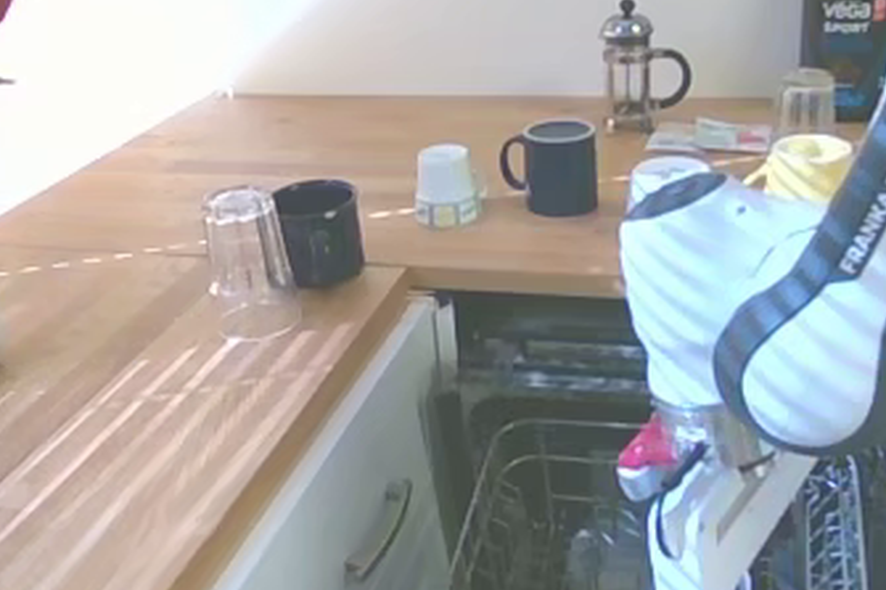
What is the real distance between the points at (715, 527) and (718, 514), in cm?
0.9
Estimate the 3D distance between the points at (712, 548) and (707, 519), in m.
0.021
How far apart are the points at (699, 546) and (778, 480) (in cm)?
11.5
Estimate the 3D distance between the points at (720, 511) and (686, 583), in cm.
4.9
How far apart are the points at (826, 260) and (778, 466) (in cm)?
26.2
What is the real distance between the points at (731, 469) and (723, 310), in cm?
11.3
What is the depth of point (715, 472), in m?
0.677
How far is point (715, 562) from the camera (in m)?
0.659
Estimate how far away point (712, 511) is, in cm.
65.7
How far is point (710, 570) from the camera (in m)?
0.653
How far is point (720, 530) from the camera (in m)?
0.670
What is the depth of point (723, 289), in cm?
63.8
